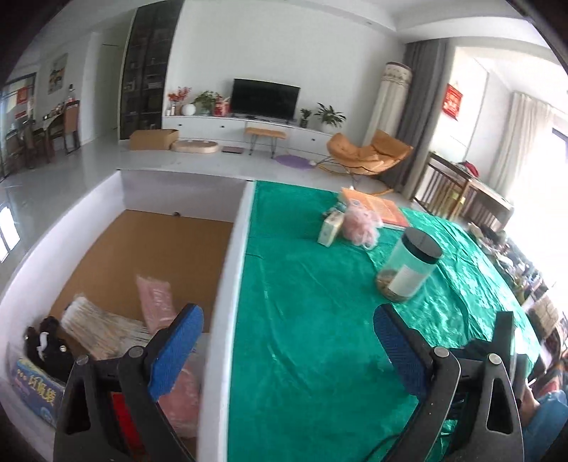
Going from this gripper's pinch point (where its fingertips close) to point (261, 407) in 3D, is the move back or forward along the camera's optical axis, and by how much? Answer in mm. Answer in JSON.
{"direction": "forward", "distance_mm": 53}

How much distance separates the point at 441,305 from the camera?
0.357 metres

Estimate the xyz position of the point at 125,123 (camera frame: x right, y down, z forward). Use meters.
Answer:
(-2.386, -1.773, 2.182)

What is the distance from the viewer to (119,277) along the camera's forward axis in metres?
0.251

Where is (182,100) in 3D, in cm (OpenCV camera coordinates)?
(-141.1, -193.3, 222.0)

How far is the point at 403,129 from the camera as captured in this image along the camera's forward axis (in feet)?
7.484

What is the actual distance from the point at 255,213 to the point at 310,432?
1.380ft

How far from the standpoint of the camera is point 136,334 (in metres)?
0.195

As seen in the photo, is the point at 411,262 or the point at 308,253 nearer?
the point at 411,262

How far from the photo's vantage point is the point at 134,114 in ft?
7.019

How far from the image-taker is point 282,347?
0.820ft

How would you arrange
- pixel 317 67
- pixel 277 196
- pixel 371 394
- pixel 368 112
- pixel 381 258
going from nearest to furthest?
pixel 371 394 → pixel 381 258 → pixel 277 196 → pixel 317 67 → pixel 368 112

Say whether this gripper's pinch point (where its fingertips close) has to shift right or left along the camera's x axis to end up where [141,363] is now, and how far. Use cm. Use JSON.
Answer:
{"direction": "left", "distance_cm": 5.3}

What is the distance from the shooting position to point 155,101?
6.870 ft

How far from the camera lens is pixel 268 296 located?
0.308 metres

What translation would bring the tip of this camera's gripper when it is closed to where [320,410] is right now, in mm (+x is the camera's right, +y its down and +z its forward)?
(37, 150, 60)

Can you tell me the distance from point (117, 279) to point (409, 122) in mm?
3088

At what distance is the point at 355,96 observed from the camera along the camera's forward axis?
2.378 meters

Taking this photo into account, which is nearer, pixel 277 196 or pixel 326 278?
pixel 326 278

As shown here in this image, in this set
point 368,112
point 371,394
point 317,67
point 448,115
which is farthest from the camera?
point 368,112

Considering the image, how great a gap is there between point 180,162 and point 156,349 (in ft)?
7.754

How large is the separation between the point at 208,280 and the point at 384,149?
2.478m

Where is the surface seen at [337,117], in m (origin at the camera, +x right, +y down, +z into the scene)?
(0.663, -1.692, 2.525)

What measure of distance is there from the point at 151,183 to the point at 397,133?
3009 mm

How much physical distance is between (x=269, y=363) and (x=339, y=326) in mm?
116

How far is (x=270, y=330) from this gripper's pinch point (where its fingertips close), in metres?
0.156
